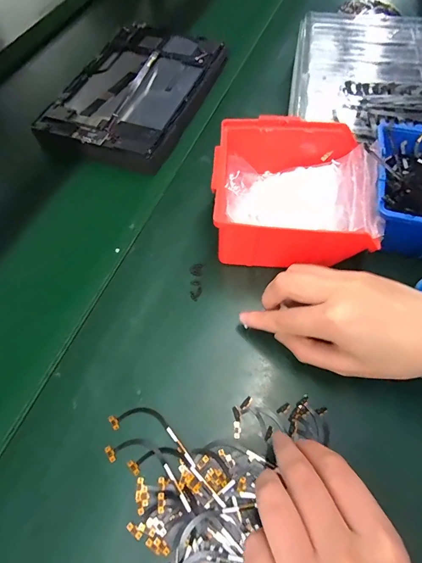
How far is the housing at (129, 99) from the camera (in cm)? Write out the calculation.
Edges: (32, 132), (226, 49)
Physical size ≈ 26.4 cm
Size in pixels = √((226 - 32)² + (132 - 49)²) = 211 px
Focal length ≈ 340 px
Depth = focal length · physical size / size in pixels = 340 · 26.4 / 211 = 42.5 cm
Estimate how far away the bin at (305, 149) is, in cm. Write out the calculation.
Edges: (218, 239), (379, 239)
Physical size ≈ 14.6 cm
Size in pixels = 379 - 218 = 161 px
Depth = focal length · physical size / size in pixels = 340 · 14.6 / 161 = 30.8 cm
